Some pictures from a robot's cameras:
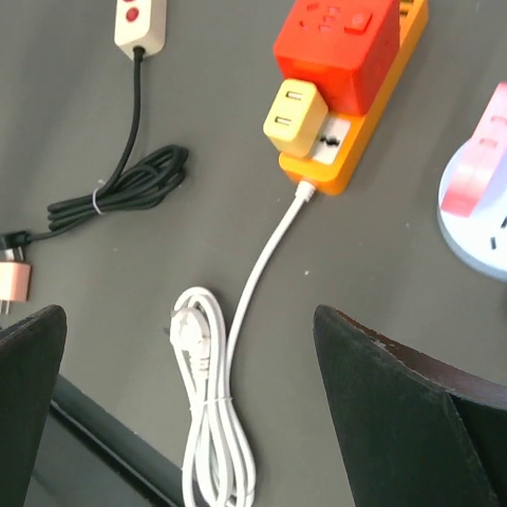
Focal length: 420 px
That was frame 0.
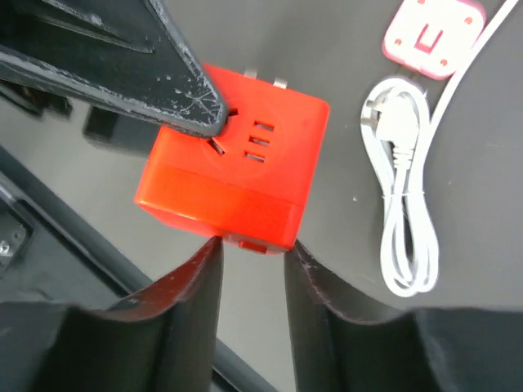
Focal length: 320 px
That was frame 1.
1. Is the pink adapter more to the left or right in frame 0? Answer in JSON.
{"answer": "left"}
